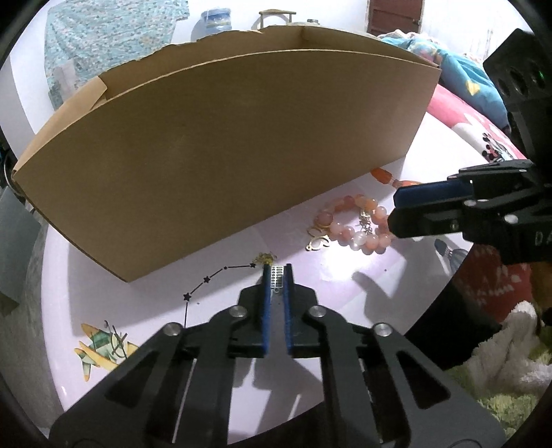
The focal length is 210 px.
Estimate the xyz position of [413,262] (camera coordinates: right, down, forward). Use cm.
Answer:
(10.2, 3.2, 13.4)

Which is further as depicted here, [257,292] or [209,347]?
[257,292]

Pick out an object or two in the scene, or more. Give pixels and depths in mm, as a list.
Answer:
- silver charm (276, 277): 119 mm

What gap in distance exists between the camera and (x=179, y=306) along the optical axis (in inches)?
4.59

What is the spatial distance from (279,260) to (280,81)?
0.10 meters

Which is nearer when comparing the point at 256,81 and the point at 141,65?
the point at 256,81

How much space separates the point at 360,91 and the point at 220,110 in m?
0.08

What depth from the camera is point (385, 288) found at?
0.406 ft

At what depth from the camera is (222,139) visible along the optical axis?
0.08m

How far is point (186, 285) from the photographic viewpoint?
12.5cm

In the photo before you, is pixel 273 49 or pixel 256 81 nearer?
pixel 256 81

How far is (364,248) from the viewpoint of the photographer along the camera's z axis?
0.14m

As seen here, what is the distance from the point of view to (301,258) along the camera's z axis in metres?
0.14

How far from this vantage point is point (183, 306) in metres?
0.12

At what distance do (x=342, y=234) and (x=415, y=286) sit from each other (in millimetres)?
69

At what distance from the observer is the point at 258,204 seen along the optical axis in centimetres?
13.4

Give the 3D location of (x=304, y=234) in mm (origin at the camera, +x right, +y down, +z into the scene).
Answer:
(19, 11, 148)

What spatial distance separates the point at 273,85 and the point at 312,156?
0.06m
